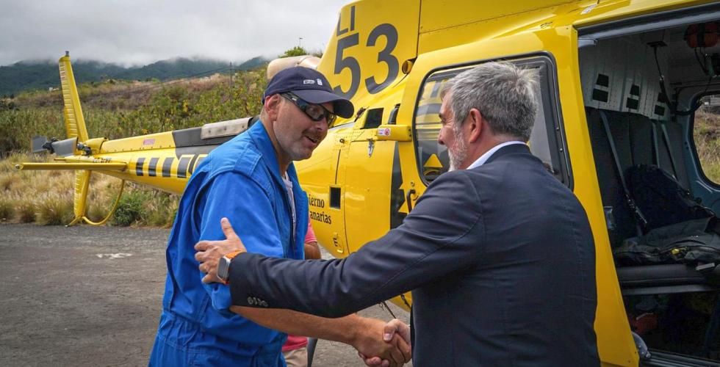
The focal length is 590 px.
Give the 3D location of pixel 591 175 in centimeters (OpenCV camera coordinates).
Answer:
(103, -4, 263)

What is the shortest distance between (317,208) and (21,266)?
6346 mm

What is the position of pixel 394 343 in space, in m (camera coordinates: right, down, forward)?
(0.12, 0.54, 2.01)

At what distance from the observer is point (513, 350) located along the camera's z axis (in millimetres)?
1468

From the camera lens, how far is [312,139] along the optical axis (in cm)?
217

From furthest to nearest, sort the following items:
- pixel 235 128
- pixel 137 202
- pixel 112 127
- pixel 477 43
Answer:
pixel 112 127, pixel 137 202, pixel 235 128, pixel 477 43

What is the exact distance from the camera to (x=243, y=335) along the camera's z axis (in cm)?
197

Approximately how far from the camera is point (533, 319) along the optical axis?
148 cm

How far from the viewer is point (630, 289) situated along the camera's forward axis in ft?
9.80

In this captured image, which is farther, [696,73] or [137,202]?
[137,202]

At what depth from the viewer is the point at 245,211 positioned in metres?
1.81

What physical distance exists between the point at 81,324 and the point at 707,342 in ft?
17.2

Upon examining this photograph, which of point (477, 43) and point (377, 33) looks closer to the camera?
point (477, 43)

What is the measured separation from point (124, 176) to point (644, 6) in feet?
21.3

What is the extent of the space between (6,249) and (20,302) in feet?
12.9

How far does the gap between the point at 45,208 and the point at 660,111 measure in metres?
12.8

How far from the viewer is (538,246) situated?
149 cm

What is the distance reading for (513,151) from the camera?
1.64 metres

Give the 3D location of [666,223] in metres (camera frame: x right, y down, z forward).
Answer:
(1.91, 0.25, 3.69)

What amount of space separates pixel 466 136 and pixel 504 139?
0.11 meters

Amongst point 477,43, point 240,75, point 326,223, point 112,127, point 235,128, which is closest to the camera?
point 477,43

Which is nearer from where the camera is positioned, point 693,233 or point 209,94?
point 693,233

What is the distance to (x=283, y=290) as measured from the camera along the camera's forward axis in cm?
159
